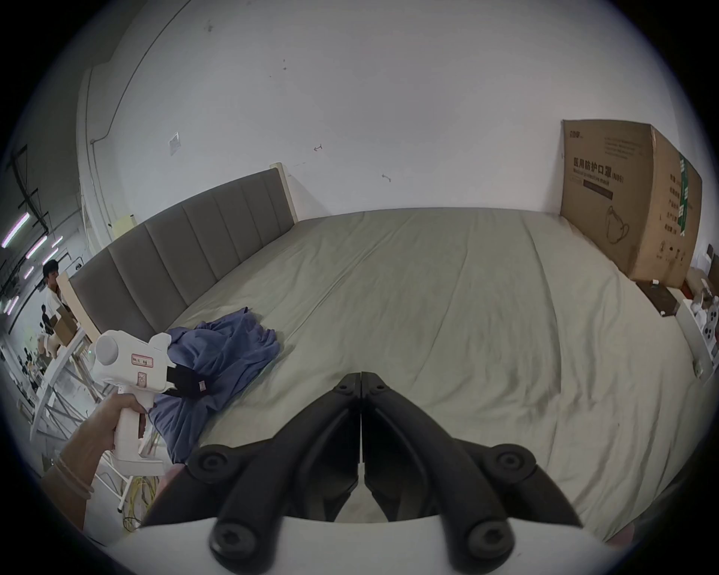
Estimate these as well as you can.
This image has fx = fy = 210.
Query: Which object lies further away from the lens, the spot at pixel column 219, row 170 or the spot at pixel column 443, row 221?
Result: It would be the spot at pixel column 219, row 170.
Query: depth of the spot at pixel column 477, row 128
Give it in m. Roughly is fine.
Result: Around 0.68m.
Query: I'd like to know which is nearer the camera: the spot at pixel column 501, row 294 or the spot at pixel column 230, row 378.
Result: The spot at pixel column 230, row 378 is closer to the camera.
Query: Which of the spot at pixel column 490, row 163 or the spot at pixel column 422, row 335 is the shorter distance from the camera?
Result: The spot at pixel column 422, row 335 is in front.
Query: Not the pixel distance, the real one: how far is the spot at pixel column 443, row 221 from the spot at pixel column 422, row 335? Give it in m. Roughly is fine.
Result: Somewhere around 0.58m.
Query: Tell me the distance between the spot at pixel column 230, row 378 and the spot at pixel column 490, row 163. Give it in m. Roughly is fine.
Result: The distance is about 1.20m.
